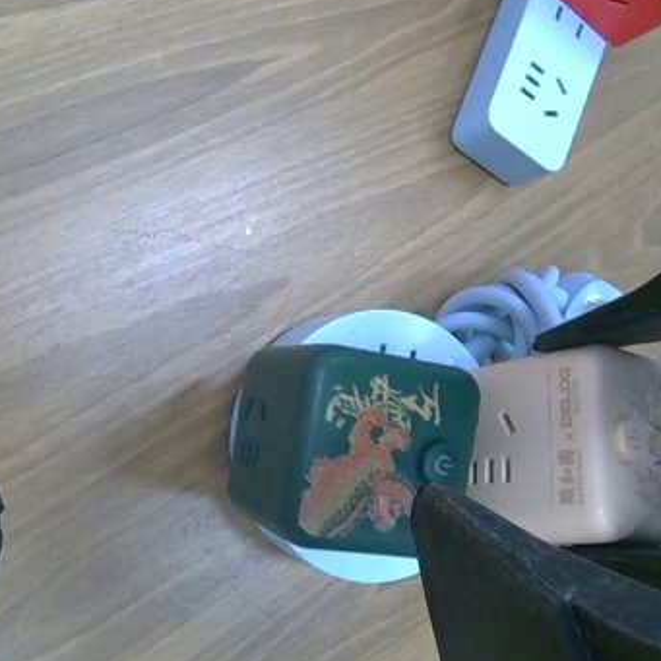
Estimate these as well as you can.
Prompt: Does the white adapter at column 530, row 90 lie within pixel columns 0 to width / 2? Format: JSON
Response: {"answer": "no"}

Prompt: From the viewpoint of someone looking back toward the camera, is the dark green cube plug right of the white adapter? Format: JSON
Response: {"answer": "yes"}

Prompt: If the picture were flipped upside down, would the dark green cube plug be above the white adapter? Format: JSON
Response: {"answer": "yes"}

Prompt: With only the camera's flash lighting them and equally reflective surfaces, which should I tell someone will look brighter, the white adapter or the dark green cube plug? Format: JSON
Response: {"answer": "the dark green cube plug"}

Prompt: In a camera frame with z pointing forward, is the z-offset from the white adapter to the dark green cube plug negative or positive? Format: JSON
Response: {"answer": "negative"}

